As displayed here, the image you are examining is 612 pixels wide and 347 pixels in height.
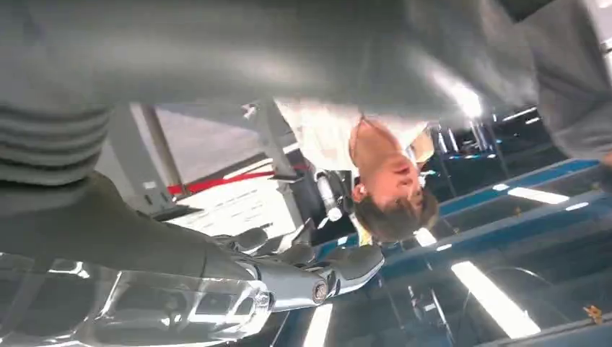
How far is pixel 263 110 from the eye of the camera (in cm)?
361.1
